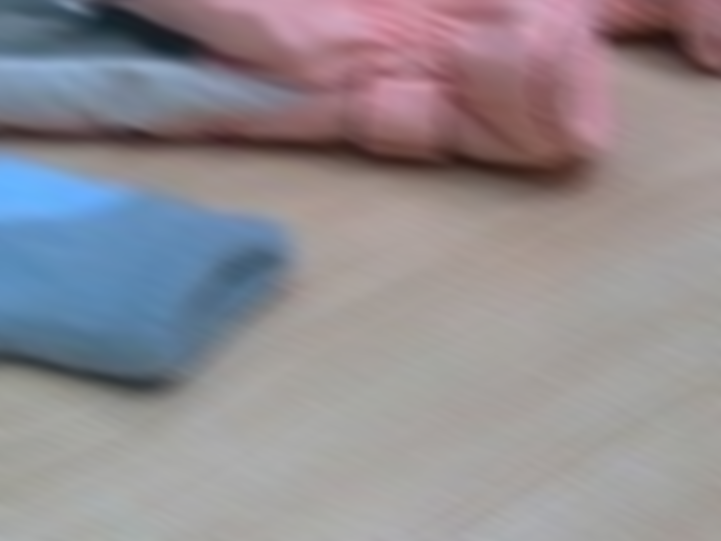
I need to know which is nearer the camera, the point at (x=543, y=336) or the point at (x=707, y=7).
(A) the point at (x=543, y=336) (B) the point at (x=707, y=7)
(A)
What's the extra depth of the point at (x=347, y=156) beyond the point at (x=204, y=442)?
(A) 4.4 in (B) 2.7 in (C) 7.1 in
(A)
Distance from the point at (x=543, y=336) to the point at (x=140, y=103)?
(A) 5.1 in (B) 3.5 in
(A)
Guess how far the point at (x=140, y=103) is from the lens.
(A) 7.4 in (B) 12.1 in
(B)
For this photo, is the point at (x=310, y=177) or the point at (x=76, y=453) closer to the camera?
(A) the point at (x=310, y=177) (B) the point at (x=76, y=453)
(B)
